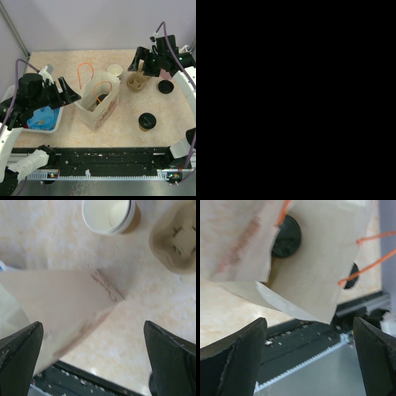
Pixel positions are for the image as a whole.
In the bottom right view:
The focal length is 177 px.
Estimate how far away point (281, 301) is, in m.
0.20
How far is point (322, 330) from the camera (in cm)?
60.3
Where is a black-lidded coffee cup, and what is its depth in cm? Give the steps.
Location: (287, 236)
Opposite edges: (282, 257), (294, 219)
Apparent size = sqrt((294 - 282)^2 + (257 - 219)^2) = 40 px
Actual size: about 7.9 cm
Distance = focal length * actual size / apparent size = 177 * 7.9 / 40 = 35.0 cm
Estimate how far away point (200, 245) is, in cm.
36.2
